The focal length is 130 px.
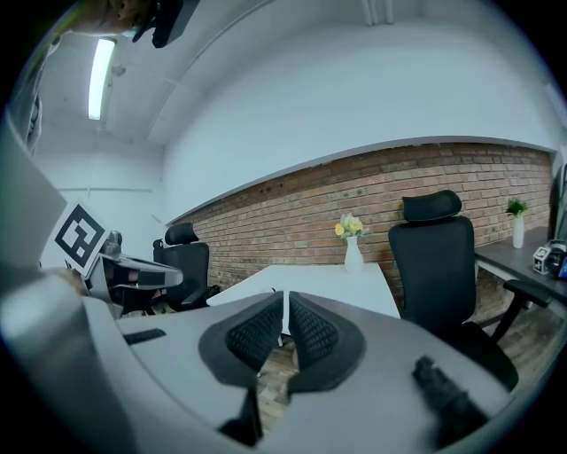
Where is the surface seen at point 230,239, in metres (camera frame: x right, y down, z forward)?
(-0.578, 0.137, 1.350)

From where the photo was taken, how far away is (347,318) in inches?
2.57

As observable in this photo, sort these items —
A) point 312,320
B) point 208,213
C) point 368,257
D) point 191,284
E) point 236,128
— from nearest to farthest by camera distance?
point 312,320 < point 368,257 < point 191,284 < point 236,128 < point 208,213

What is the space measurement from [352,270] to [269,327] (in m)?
0.72

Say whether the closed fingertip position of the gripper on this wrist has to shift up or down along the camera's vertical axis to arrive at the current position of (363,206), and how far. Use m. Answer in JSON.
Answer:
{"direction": "up", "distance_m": 0.183}

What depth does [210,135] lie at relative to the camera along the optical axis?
1228 millimetres

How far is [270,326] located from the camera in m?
0.09

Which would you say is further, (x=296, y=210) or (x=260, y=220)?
(x=260, y=220)

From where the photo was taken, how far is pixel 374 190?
727mm

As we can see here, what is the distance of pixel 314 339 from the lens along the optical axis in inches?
2.79

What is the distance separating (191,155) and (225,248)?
132.1 centimetres

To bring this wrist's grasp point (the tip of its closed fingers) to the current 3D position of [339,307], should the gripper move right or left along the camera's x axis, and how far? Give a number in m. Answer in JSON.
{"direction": "right", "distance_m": 0.044}

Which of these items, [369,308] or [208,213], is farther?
[208,213]

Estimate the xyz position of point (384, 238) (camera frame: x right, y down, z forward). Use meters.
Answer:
(0.607, 0.075, 0.720)

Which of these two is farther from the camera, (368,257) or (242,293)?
(368,257)

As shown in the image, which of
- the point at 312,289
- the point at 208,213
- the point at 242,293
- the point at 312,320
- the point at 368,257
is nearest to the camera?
the point at 312,320

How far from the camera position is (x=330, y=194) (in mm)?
859

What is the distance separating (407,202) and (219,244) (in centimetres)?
170.7

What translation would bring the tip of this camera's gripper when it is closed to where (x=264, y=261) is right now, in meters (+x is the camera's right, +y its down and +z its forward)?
(-0.181, 0.250, 1.051)

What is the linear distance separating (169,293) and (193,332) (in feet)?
4.51

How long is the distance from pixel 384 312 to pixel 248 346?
18.60 inches

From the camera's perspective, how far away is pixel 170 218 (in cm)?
191.8

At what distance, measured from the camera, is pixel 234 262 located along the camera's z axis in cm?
135.7

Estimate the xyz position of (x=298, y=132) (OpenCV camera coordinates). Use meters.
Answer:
(0.082, -0.621, 0.775)

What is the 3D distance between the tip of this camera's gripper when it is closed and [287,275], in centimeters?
78.1

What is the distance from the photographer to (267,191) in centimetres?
108.9

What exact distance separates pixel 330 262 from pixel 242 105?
1580 mm
